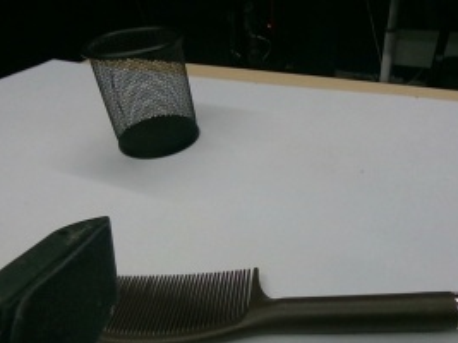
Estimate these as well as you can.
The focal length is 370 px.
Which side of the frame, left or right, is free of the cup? right
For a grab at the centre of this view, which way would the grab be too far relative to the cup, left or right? right
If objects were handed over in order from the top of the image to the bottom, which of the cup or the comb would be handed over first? the cup
